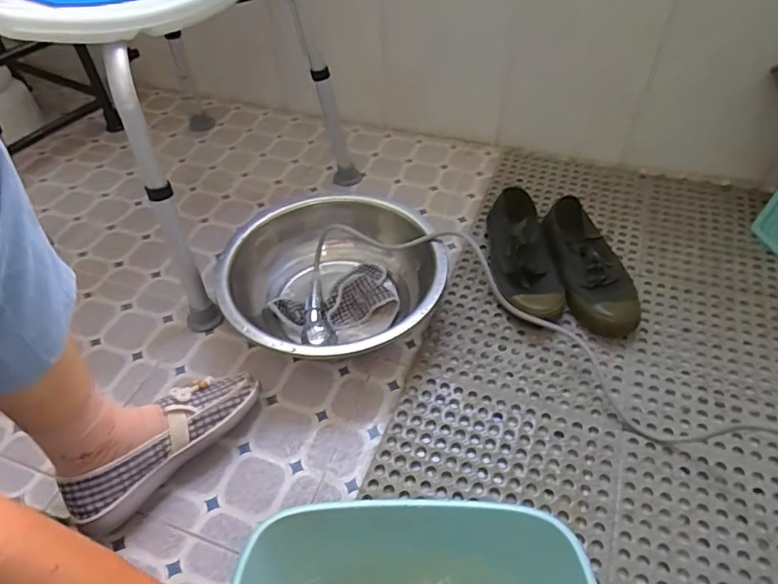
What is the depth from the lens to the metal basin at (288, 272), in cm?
80.3
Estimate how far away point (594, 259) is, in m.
0.79
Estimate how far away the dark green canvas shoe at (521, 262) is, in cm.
84.0
